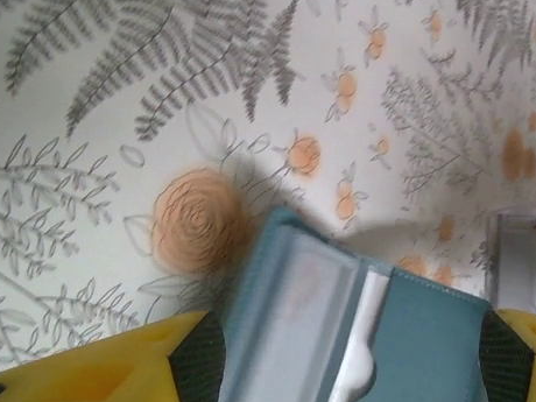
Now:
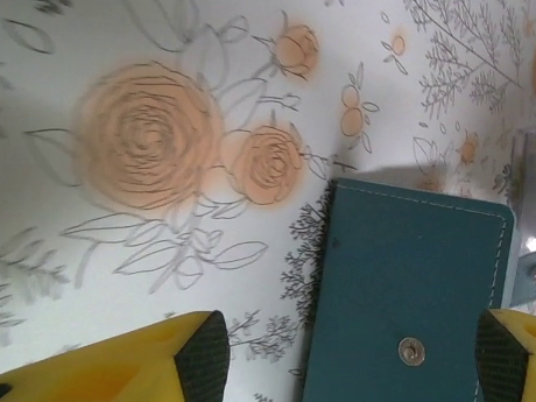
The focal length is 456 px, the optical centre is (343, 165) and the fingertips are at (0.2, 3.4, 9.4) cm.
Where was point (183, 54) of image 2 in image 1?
[225, 162]
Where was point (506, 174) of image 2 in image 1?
[482, 250]
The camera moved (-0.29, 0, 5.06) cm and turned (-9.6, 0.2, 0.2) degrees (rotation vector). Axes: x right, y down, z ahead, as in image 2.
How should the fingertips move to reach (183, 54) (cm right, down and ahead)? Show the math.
Match in image 1: (225, 162)
Lens distortion: small
Without the rotation = (225, 162) rotated by (9.6, -0.2, -0.2) degrees = (221, 85)
Shift in x = 221 - 183 = 38 px
Pixels from centre = 221 - 343 = -122 px
Depth = (focal length * move right - pixels from centre * move ahead) / shift = (456 * (-0.29) - (-122) * 5.06) / 38 = (-132.24 - (-617.32)) / 38 = 485.08 / 38 = 12.8 cm
Right of the camera = (x - centre x) * depth / focal length = (183 - 343) * 12.8 / 456 = -4.5 cm
Down from the camera = (y - centre y) * depth / focal length = (54 - 165) * 12.8 / 456 = -3.1 cm
Offset = (right, down, depth) - fingertips = (-4.5, -3.1, 12.8) - (0.2, 3.4, 9.4) = (-4.7, -6.5, 3.4) cm
Between the fingers? no
